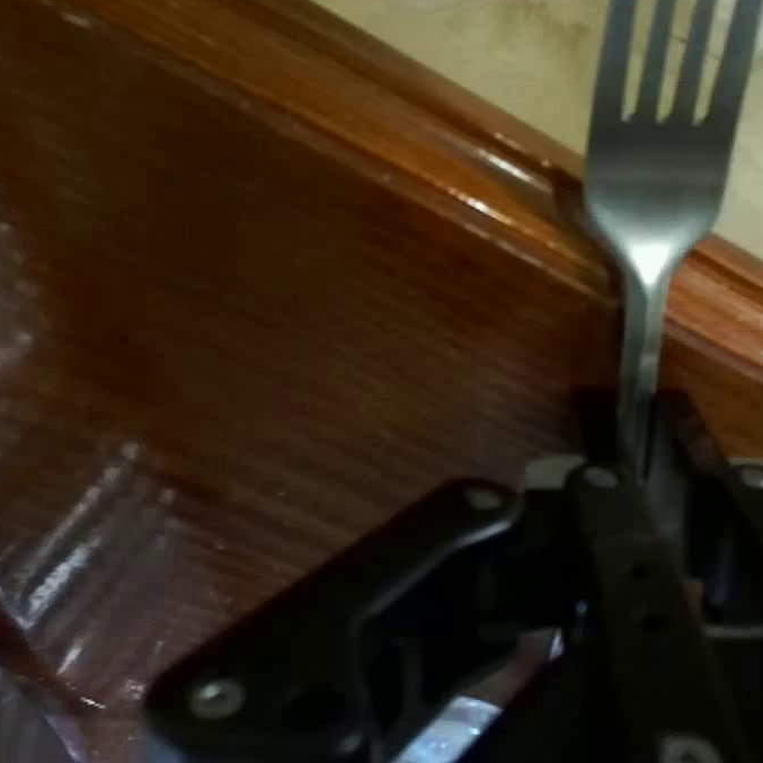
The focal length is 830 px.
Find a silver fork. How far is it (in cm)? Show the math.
Position in the image: (658, 158)
Endpoints: (585, 189), (717, 216)
Apparent span = √((717 - 585)² + (216 - 189)²) = 135 px
Physical span ≈ 2.5 cm
Depth = focal length · physical span / apparent span = 830 · 2.5 / 135 = 15.4 cm
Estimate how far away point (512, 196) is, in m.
0.157
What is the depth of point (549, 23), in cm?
28.1
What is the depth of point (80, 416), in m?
0.173
